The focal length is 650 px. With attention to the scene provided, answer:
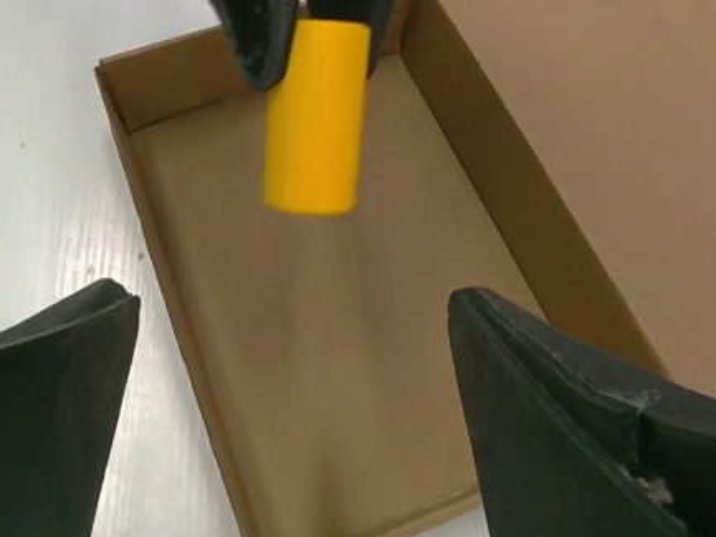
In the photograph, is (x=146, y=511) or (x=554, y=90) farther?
(x=554, y=90)

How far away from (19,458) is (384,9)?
0.527 ft

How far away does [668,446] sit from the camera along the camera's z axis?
0.068m

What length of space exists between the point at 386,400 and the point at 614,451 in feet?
0.842

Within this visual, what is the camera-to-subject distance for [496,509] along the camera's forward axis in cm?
12.3

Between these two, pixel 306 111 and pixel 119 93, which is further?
pixel 119 93

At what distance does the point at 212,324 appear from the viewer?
33.5cm

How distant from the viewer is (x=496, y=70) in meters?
0.339

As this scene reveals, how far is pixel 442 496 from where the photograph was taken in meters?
0.319

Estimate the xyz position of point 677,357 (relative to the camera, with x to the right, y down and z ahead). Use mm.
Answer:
(136, 38, 292)

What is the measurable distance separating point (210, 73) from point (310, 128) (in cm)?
19.6

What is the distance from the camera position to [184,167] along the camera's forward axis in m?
0.363

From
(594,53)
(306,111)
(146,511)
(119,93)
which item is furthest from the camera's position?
(594,53)

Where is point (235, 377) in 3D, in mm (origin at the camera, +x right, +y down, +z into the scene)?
(-61, 55, 326)

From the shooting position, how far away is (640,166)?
1.125ft

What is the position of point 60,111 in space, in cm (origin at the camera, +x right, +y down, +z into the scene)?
(-17.8, -9.4, 37.0)

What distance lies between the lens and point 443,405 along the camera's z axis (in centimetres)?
33.3

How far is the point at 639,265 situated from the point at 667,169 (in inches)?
2.82

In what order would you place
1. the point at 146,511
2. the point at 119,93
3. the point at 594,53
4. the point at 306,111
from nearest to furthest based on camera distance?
the point at 306,111 < the point at 146,511 < the point at 119,93 < the point at 594,53

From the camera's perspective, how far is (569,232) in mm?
316

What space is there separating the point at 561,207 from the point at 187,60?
0.206 m

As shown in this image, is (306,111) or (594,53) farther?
(594,53)

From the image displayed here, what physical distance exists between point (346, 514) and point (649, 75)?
299mm
